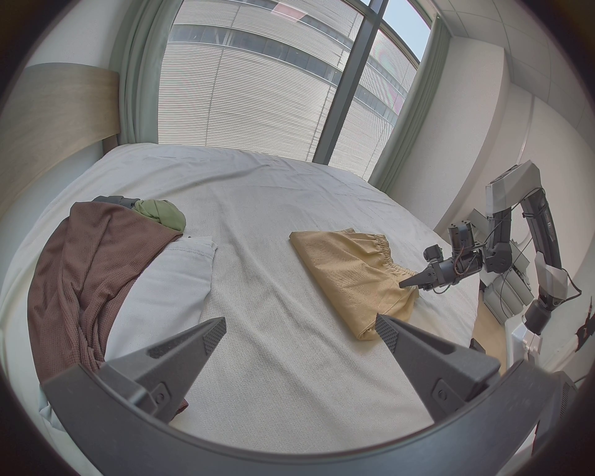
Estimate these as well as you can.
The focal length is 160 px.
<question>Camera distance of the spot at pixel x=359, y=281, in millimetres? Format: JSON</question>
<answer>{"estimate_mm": 280}</answer>
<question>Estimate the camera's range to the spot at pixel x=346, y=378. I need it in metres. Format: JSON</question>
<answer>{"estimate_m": 0.173}</answer>
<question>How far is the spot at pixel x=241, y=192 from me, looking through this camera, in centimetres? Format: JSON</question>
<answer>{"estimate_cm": 48.1}</answer>
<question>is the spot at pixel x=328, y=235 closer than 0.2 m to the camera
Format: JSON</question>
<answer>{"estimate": false}</answer>
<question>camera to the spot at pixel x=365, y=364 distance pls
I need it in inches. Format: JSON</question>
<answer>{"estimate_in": 7.6}</answer>
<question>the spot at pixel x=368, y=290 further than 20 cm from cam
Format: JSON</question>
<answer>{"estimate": true}</answer>
